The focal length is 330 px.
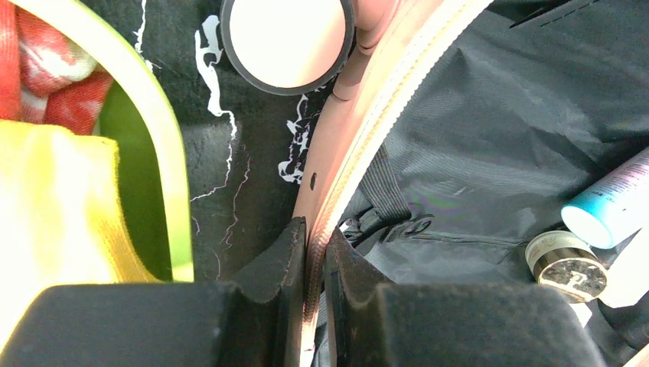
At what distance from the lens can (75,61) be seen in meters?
0.132

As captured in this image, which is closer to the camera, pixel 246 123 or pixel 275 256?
pixel 275 256

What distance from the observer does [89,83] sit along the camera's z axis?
150 millimetres

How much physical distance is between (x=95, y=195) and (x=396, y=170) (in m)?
0.179

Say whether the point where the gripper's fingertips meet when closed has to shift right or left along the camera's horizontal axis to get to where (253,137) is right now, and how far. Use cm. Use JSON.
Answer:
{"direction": "left", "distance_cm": 3.7}

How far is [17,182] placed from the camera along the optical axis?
104mm

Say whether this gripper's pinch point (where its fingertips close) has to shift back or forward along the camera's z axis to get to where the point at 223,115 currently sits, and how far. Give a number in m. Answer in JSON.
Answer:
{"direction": "forward", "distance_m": 0.042}

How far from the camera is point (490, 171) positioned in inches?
9.99

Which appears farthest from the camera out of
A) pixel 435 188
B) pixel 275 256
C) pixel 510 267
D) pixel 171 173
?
pixel 510 267

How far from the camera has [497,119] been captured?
0.768ft

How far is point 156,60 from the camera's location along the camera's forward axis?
0.167 metres

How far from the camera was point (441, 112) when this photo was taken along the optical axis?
0.727 ft

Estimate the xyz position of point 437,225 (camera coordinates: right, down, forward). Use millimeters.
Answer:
(98, 32, 273)

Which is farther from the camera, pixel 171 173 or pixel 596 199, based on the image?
pixel 596 199

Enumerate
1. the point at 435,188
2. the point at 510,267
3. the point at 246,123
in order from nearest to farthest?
the point at 246,123
the point at 435,188
the point at 510,267

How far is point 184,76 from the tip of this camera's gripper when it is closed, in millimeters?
106

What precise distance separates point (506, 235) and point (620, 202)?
3.34 inches

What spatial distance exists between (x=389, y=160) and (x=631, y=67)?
0.558 ft

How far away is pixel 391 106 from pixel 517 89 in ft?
0.612

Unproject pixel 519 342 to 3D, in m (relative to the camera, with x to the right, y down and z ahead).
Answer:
(0.018, 0.014, 0.030)

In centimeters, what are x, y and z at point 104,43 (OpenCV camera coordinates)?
(-6.1, -4.1, 9.4)

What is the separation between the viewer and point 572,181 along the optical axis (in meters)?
0.270

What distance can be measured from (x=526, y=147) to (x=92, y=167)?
0.902 ft

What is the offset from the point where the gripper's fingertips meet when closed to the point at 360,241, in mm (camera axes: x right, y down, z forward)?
(35, 25, 105)

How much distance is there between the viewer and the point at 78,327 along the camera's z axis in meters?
0.031

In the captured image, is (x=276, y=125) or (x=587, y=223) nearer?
(x=276, y=125)

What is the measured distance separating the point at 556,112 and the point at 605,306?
0.862 ft
